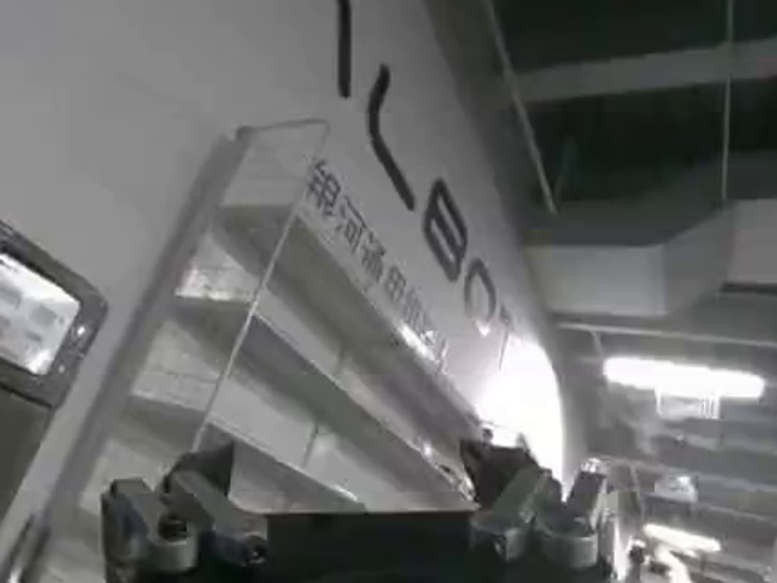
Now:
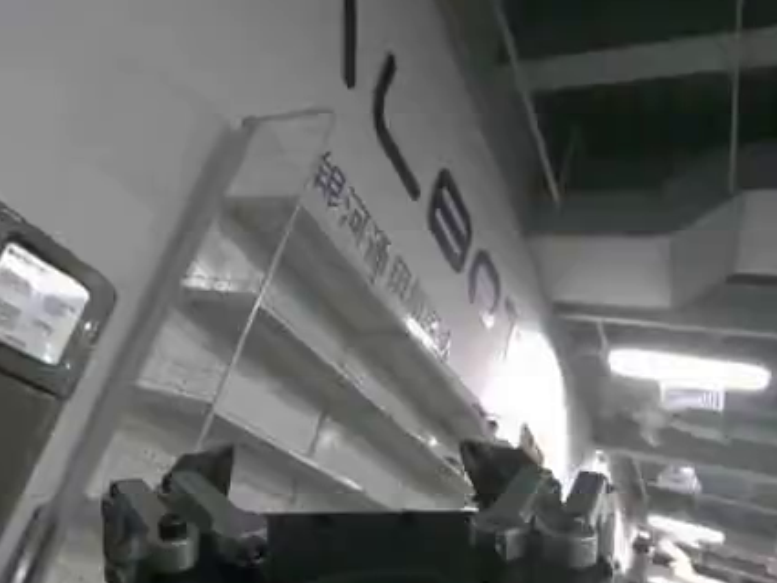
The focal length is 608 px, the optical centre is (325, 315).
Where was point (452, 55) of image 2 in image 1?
[446, 67]
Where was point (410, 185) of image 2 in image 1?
[405, 195]
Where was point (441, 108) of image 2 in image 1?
[435, 119]
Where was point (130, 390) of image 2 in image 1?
[123, 399]
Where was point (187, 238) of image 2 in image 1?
[180, 249]
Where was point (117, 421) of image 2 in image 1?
[111, 431]
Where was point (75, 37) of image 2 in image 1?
[71, 49]
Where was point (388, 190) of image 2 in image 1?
[384, 201]
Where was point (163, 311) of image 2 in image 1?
[156, 321]
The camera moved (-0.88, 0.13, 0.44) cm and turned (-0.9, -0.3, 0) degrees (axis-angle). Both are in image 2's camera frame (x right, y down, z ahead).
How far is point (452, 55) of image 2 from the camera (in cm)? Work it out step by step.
Same point in image 1: (446, 67)
Lens distortion: small
Corrected for the turn = (446, 67) rotated by (0.9, 0.3, 0) degrees = (450, 56)
Shift in x = 450 - 452 = -2 px, too small to triangulate
Depth ~ 372.7 cm
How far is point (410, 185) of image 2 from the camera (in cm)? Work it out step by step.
Same point in image 1: (405, 195)
Lens distortion: small
Corrected for the turn = (405, 195) rotated by (0.9, 0.3, 0) degrees = (409, 185)
Shift in x = 409 - 410 = -1 px, too small to triangulate
Depth ~ 339.7 cm
